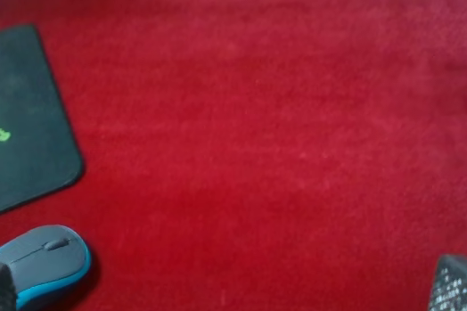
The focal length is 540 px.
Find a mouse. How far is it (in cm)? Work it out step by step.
Position in the image: (41, 263)
Opposite edges: (16, 237), (60, 294)
Size in the image = √((60 − 16)² + (294 − 237)²) = 72 px
True size ≈ 5.6 cm
Distance = focal length × true size / size in the image = 540 × 5.6 / 72 = 42.0 cm
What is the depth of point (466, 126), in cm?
47.5
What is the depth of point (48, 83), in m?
0.561
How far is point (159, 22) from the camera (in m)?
0.610
